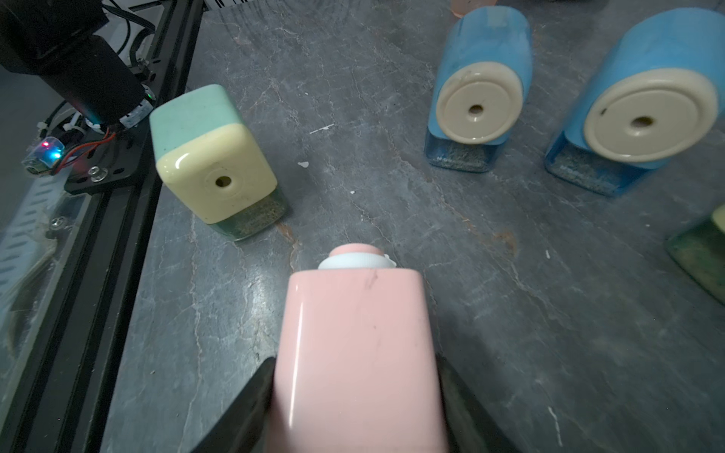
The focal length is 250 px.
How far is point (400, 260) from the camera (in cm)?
17.8
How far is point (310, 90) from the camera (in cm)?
28.3
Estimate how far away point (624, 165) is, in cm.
16.2
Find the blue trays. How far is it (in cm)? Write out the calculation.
Pixel: (458, 156)
Edges: (424, 147), (493, 160)
Size in the image = √((493 − 424)² + (160 − 147)²) = 70 px
Actual size ≈ 5.3 cm
Distance = focal length × actual size ÷ size in the image = 250 × 5.3 ÷ 70 = 18.9 cm
